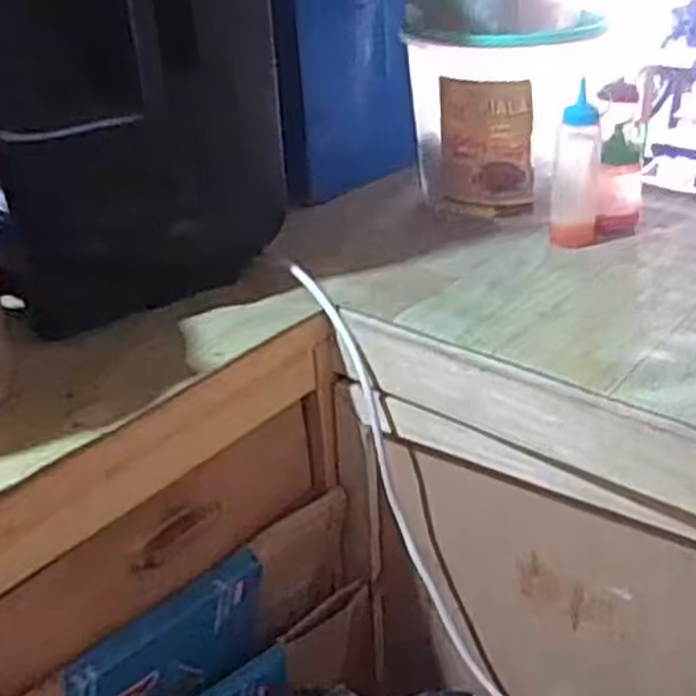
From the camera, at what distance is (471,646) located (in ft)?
3.38

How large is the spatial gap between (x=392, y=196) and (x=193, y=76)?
1.542 feet

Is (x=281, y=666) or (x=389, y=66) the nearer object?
(x=281, y=666)

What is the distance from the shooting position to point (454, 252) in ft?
3.55

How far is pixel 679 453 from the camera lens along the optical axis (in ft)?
2.40

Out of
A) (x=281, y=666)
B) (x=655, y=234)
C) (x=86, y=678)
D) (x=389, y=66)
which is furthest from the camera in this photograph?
(x=389, y=66)

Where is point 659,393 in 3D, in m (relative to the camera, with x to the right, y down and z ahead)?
(0.284, 0.041, 0.774)

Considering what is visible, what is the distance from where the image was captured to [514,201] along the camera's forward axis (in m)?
1.11

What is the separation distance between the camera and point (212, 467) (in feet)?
2.91

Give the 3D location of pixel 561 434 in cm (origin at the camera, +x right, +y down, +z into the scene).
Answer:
(20.1, 8.1, 80.4)

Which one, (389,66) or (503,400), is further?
(389,66)

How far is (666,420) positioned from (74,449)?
0.51 m

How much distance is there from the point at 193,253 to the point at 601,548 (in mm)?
539

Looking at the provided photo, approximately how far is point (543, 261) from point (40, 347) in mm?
570

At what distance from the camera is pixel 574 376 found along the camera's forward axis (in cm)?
79.0

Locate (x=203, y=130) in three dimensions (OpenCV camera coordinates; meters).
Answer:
(-0.143, -0.216, 0.891)

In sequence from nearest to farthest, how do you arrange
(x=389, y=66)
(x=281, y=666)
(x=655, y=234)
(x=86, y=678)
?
1. (x=86, y=678)
2. (x=281, y=666)
3. (x=655, y=234)
4. (x=389, y=66)

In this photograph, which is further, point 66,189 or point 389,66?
point 389,66

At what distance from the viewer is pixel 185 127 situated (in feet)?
2.88

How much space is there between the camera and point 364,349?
94.1 centimetres

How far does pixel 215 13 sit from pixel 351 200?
0.44 meters

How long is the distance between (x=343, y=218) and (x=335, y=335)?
0.946 feet

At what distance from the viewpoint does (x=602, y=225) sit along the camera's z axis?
1082mm
